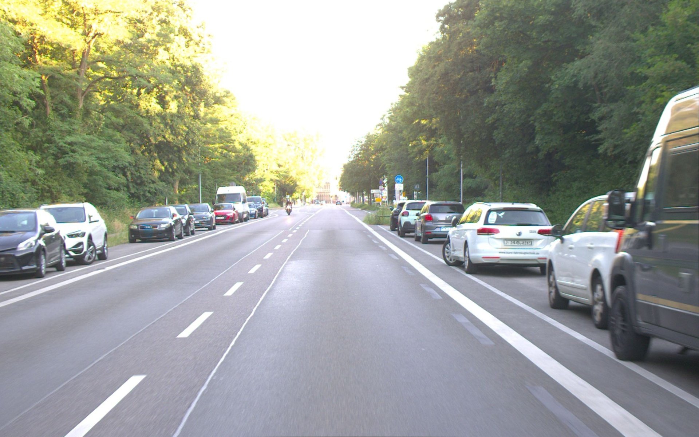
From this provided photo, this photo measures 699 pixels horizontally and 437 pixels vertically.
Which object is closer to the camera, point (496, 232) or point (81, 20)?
point (496, 232)

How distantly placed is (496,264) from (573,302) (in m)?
7.65

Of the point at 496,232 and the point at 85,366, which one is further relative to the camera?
the point at 496,232

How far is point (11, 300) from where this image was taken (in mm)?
20766

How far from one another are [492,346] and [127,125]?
6164 cm

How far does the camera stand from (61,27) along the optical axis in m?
64.9

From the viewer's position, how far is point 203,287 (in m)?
22.0

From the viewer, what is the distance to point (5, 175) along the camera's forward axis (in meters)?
44.3

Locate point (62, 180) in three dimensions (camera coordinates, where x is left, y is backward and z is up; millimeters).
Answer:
(15373, -67339, 1802)

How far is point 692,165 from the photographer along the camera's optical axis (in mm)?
10249

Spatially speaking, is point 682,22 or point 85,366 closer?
point 85,366

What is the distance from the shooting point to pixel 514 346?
13.1m

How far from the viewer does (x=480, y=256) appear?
2497cm

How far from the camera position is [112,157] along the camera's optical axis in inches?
3041

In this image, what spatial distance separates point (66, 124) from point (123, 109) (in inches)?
198

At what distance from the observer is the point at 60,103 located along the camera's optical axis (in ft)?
223

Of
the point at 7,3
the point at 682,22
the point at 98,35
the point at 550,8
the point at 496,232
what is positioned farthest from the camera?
the point at 98,35

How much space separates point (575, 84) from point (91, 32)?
33377 millimetres

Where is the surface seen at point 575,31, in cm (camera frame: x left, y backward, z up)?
(-771, -4223, 613)

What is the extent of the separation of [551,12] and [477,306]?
89.0 feet

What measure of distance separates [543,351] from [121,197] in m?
67.3

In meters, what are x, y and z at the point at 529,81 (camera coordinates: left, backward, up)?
(-6.51, -44.61, 4.71)

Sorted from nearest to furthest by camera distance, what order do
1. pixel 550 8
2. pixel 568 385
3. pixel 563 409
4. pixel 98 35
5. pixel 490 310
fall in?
pixel 563 409 → pixel 568 385 → pixel 490 310 → pixel 550 8 → pixel 98 35
